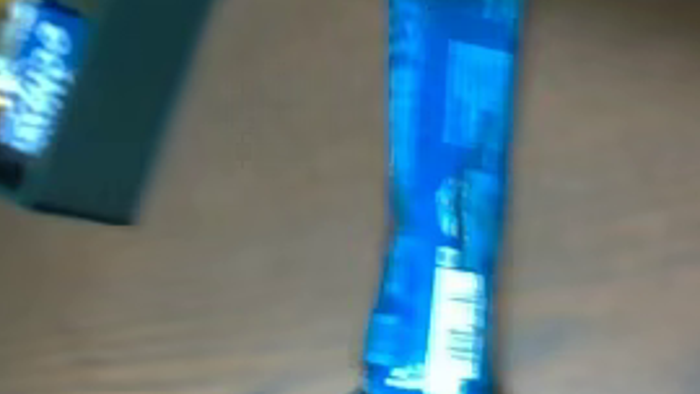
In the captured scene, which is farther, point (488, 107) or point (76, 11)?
point (76, 11)

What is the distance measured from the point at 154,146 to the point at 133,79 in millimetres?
40

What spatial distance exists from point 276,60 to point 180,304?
0.378 ft

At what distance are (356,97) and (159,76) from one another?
86mm

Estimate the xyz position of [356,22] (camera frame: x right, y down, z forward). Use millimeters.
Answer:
(2, -74, 359)

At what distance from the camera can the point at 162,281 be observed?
14.58 inches

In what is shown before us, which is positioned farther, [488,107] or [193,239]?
[193,239]

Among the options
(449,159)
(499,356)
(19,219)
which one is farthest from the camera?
(19,219)

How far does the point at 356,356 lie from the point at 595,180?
11.2 centimetres

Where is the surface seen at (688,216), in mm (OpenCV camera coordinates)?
(116, 7, 315)

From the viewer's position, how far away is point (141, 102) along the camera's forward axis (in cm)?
35.3

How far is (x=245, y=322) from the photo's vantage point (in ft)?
1.171

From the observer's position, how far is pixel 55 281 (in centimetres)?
38.7

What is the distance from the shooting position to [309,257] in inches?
13.86

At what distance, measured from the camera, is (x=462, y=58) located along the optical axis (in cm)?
30.5

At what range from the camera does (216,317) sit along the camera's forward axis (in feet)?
1.183

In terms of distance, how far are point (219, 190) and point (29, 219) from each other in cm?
10.4

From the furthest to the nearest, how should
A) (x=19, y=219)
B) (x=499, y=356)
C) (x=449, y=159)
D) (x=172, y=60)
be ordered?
(x=19, y=219) > (x=172, y=60) > (x=499, y=356) > (x=449, y=159)

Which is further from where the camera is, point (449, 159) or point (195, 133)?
point (195, 133)

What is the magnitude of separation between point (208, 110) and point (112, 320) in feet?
0.347

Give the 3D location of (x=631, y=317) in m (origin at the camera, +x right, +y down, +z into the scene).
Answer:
(0.097, 0.043, 0.316)

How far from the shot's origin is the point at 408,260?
29.8 cm

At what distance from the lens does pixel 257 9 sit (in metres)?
0.374
